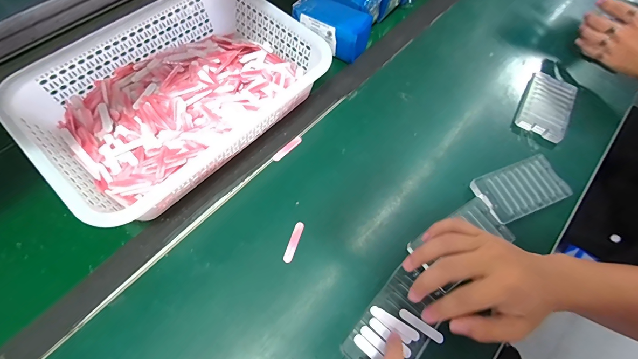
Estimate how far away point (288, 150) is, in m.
0.435
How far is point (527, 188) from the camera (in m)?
0.418
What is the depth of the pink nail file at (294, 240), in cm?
37.9
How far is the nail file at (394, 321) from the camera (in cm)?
33.5
